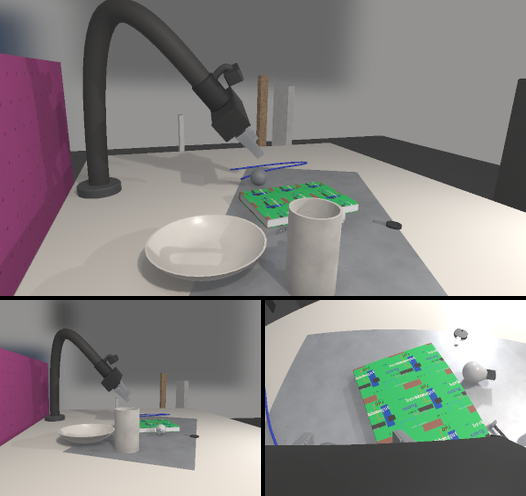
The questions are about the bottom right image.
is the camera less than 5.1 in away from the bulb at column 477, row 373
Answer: no
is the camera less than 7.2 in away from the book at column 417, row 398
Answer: no
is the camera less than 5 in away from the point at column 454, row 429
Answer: no
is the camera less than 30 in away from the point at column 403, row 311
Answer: yes
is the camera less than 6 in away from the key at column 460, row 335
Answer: no
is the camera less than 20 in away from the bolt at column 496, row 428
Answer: yes
